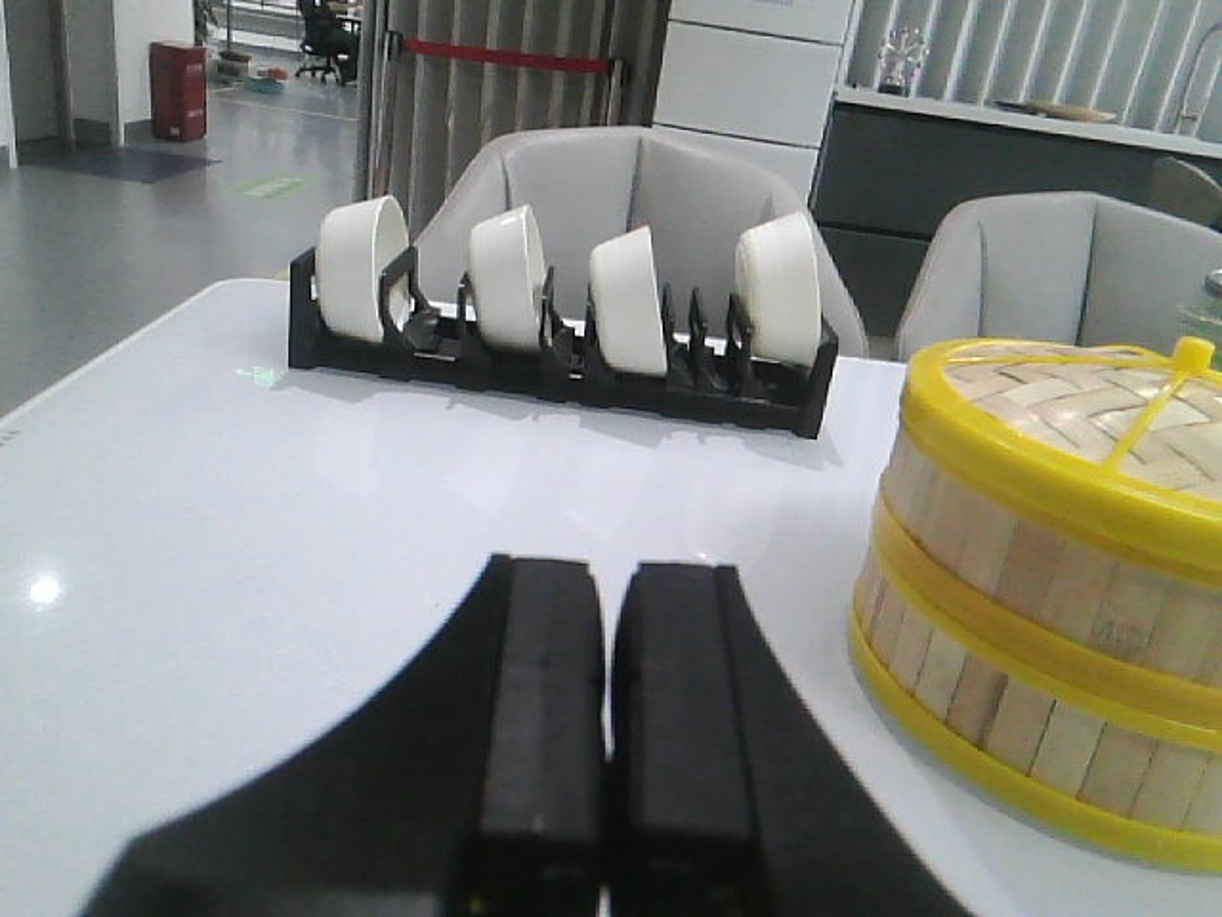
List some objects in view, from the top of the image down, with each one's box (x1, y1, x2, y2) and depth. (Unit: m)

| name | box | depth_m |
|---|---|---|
| gray chair | [416, 126, 867, 355] | 1.039 |
| gray chair | [897, 193, 1222, 359] | 1.099 |
| white cup | [315, 197, 411, 342] | 0.674 |
| white cup | [468, 204, 546, 353] | 0.681 |
| white cup | [735, 212, 821, 367] | 0.685 |
| white cup | [590, 227, 668, 376] | 0.674 |
| black cup rack | [288, 246, 838, 439] | 0.724 |
| yellow bamboo steamer | [850, 338, 1222, 871] | 0.353 |

